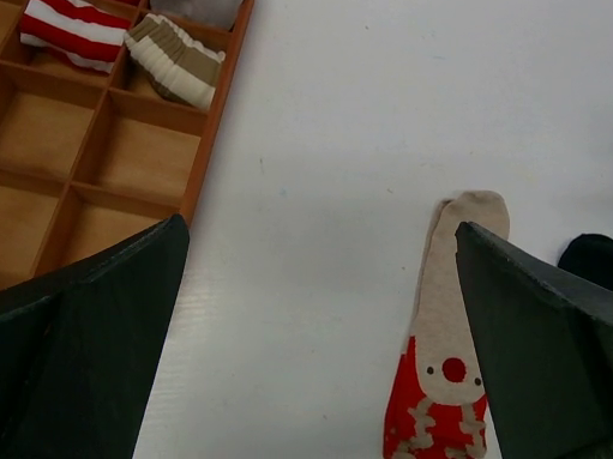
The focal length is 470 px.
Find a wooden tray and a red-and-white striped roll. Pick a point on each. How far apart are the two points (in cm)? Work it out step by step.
Wooden tray: at (113, 158), depth ~ 40.1 cm
Red-and-white striped roll: at (74, 32), depth ~ 39.1 cm
Gap in the image plane ~ 10.9 cm
Depth gap = 40.1 - 39.1 = 1.0 cm
Straight-line distance = sqrt(gap in the image plane**2 + depth gap**2) = sqrt(10.9**2 + 1.0**2) = 10.9 cm
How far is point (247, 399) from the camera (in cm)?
36.2
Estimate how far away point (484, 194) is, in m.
0.476
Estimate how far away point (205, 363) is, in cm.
36.4
